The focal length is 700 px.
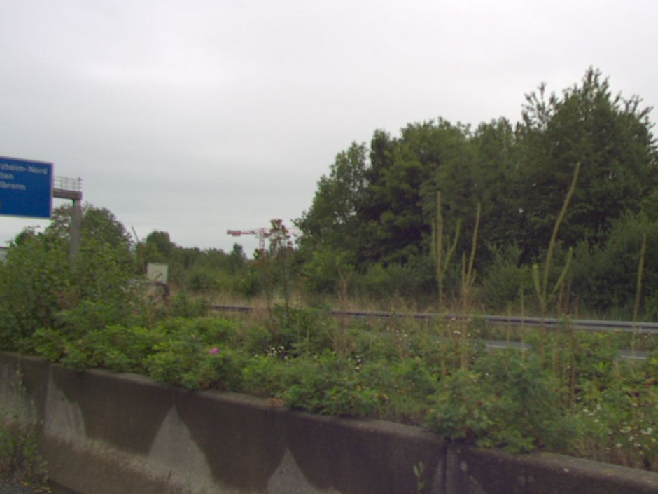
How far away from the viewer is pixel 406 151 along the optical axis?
4282cm

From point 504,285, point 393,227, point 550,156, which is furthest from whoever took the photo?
point 393,227

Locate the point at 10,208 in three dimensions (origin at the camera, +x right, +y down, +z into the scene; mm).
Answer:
(-23046, -2743, 55353)

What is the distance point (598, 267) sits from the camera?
23925 mm

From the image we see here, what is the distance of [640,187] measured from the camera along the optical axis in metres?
29.3

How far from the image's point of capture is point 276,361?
6579 mm

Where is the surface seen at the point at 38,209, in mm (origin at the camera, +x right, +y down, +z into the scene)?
(-21580, -2755, 56632)

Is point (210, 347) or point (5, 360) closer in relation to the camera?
point (210, 347)

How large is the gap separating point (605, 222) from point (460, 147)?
11.2 meters

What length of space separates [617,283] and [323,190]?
26.2 m

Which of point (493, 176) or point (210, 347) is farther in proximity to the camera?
point (493, 176)

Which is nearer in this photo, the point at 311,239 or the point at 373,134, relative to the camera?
the point at 373,134

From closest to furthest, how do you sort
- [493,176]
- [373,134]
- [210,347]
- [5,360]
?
[210,347] < [5,360] < [493,176] < [373,134]

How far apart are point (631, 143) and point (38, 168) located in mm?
44259

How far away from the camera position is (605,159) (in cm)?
3028

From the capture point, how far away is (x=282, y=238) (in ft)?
20.6

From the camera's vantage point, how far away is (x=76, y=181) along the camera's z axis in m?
57.9

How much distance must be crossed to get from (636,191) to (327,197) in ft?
74.3

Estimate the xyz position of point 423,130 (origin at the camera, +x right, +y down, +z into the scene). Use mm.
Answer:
(6141, -7175, 44147)

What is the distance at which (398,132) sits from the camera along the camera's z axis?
4666 centimetres

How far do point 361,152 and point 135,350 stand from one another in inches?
1701

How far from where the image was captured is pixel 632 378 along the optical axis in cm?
1189

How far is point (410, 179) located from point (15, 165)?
31263 mm
